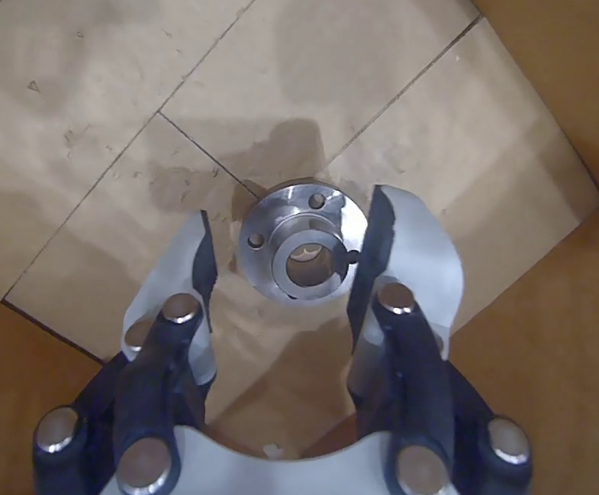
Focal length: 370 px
Prompt: Tell me whether the point at (475, 301) is closer to the camera than the point at (262, 266). (yes/no)
Response: no

Prompt: Along the viewing direction, how far away is the point at (399, 422) (cm)?
Response: around 6.6 centimetres

Prompt: Need to know the nearer one: the point at (575, 243) or the point at (334, 44).
Response: the point at (334, 44)

Prompt: Estimate the true distance between the point at (134, 129) and the point at (575, 243). Use cm.
Response: around 21.0 centimetres

Prompt: Camera-to-point at (365, 33) range (cm)?
Response: around 13.4 centimetres

